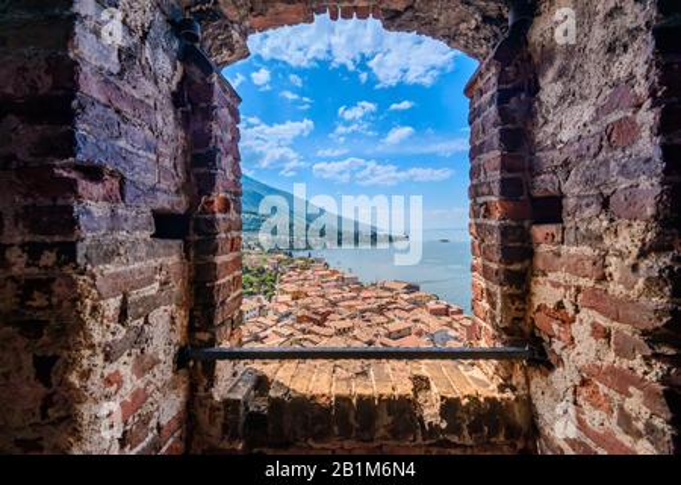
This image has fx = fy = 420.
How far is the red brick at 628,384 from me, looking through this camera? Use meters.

0.946 m

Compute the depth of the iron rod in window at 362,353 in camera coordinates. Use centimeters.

125.2 cm

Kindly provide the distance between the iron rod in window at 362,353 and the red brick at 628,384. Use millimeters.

654 mm

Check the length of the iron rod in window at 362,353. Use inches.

40.3 in

